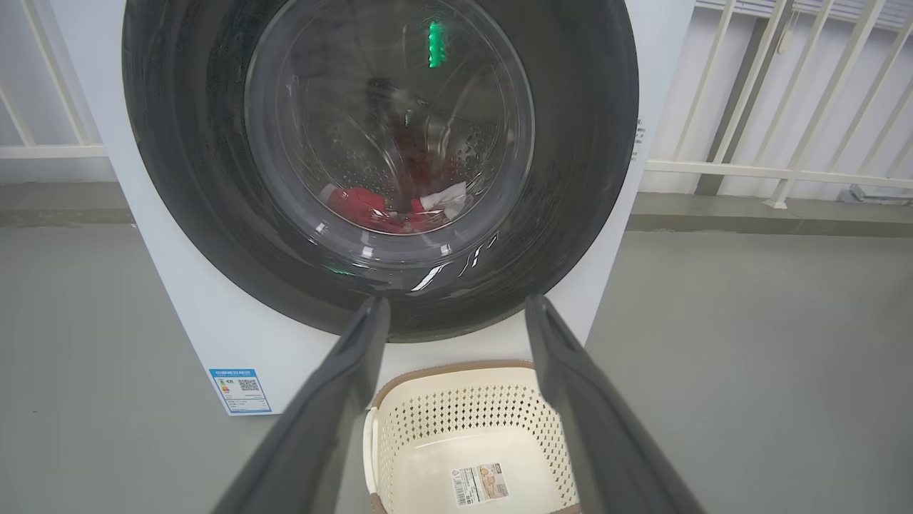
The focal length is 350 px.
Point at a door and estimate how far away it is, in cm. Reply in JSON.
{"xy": [578, 178], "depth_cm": 35.3}
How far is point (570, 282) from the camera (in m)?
0.476
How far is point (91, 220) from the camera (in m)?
1.024
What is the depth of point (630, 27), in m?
0.291
